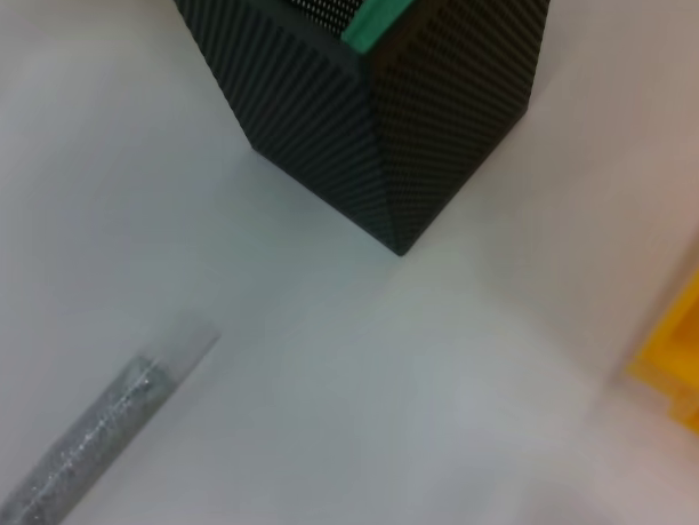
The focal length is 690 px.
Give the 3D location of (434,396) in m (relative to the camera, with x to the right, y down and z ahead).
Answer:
(0.026, 0.041, 0.212)

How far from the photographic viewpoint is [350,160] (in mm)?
184

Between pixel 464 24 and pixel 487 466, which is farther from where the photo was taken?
pixel 487 466

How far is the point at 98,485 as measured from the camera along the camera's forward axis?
21.6 cm

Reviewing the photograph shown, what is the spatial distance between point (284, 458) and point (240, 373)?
3.1cm

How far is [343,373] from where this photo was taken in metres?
0.218

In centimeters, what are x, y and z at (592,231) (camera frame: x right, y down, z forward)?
(7.8, -1.0, 22.4)

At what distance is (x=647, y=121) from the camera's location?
235 mm

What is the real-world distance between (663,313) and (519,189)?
0.060m

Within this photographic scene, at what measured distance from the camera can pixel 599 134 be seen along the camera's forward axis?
0.236 meters

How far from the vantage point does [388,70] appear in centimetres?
14.0

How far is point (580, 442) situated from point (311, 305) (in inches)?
3.63

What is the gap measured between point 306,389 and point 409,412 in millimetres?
33

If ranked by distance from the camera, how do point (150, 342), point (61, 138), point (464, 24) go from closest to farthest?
point (464, 24) < point (150, 342) < point (61, 138)

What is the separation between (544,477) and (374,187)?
0.317 ft

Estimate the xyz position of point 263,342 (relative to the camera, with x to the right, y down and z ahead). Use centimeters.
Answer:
(-2.8, 2.6, 22.6)

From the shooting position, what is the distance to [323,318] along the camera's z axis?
0.226m

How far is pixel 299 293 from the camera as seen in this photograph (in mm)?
230

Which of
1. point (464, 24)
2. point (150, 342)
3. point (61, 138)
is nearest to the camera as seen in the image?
point (464, 24)

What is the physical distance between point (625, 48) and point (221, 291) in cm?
16.5

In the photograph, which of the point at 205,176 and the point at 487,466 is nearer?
the point at 487,466

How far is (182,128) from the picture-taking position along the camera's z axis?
0.261m

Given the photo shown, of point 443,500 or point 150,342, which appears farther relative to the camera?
point 150,342
